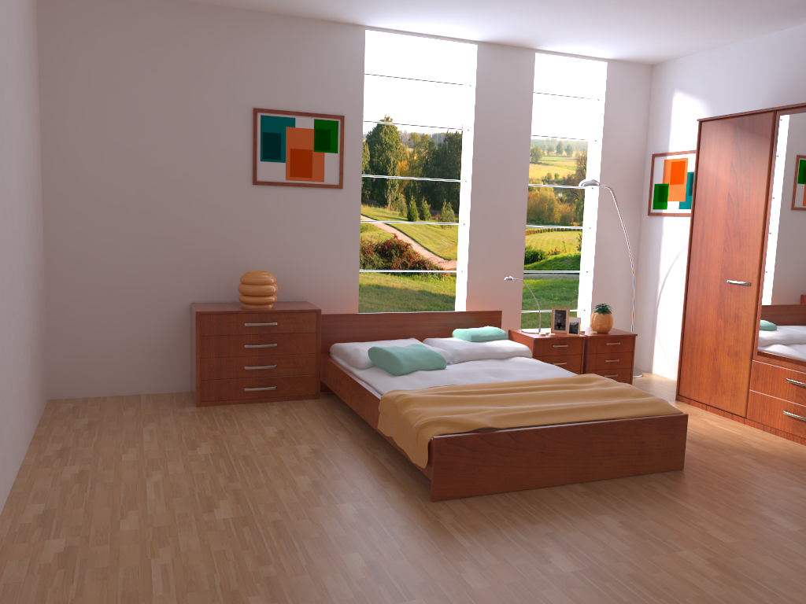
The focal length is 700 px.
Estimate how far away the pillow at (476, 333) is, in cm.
506.4
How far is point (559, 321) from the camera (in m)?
5.196
